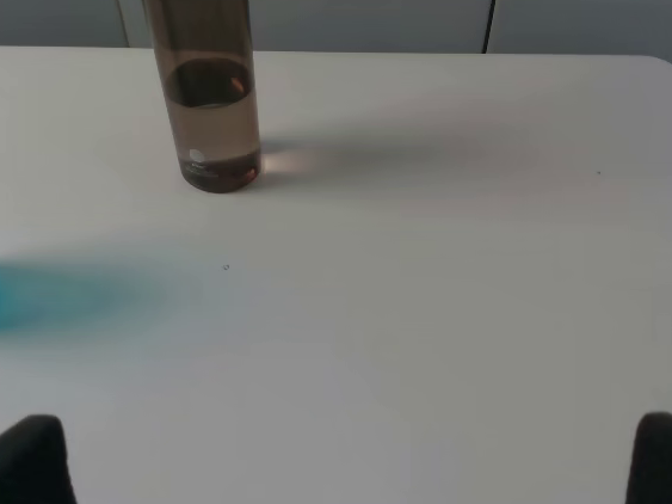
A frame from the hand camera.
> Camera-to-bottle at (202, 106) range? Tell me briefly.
Maybe 491 millimeters.
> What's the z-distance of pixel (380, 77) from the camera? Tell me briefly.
Its depth is about 647 millimeters.
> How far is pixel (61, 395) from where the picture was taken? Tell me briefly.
427 millimeters, roughly.
